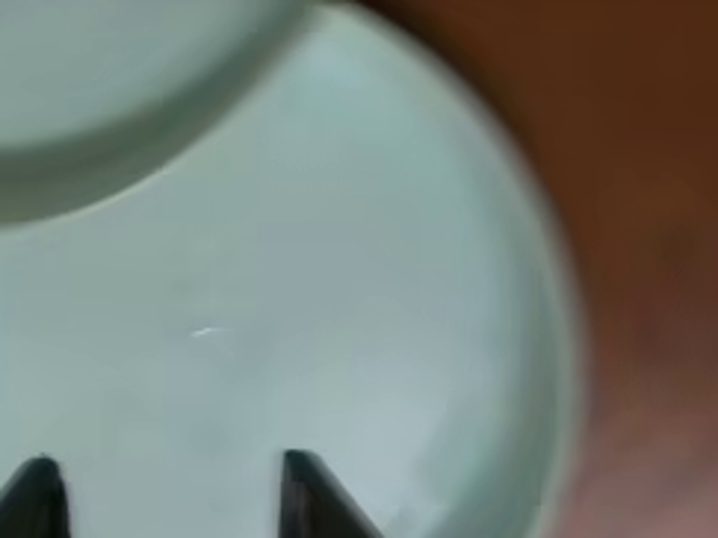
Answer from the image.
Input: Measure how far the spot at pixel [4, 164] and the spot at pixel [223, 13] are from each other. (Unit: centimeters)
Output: 6.5
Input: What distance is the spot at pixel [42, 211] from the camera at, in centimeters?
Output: 20.9
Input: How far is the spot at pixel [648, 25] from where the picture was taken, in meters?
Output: 0.232
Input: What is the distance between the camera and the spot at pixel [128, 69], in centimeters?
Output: 23.1
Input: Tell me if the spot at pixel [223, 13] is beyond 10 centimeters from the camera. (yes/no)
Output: yes
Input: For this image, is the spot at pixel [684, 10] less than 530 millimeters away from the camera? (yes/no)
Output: yes
